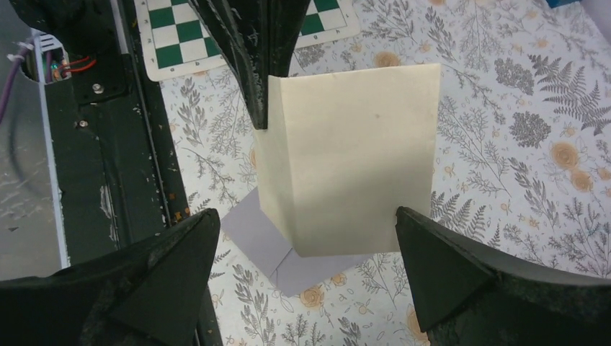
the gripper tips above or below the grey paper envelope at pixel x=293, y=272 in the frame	above
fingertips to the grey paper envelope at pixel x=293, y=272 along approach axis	0.074 metres
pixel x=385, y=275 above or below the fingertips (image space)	below
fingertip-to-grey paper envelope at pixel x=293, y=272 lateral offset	0.018 metres to the left
